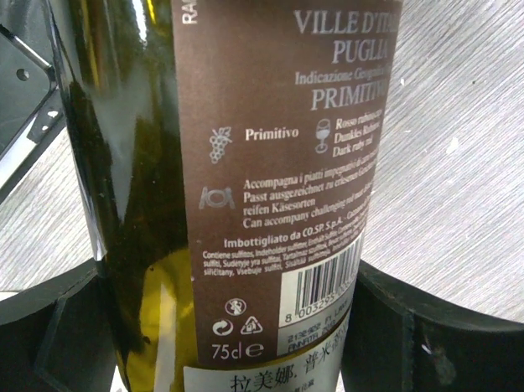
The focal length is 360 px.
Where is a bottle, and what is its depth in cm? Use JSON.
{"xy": [224, 91], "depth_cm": 5.4}
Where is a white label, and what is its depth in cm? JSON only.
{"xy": [298, 380], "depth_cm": 8.4}
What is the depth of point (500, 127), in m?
0.246
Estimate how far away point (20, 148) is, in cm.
21.8
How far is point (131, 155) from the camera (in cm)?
6.3
